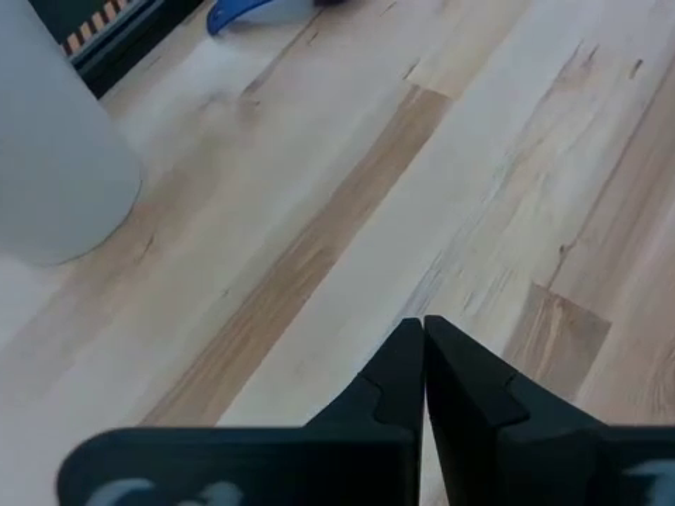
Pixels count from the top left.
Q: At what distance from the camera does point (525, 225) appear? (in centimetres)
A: 22.9 cm
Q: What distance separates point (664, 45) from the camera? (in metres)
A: 0.257 m
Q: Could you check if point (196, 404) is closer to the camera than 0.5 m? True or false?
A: True
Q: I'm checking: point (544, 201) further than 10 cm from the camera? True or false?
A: True
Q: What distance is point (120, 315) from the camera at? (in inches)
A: 10.2 in
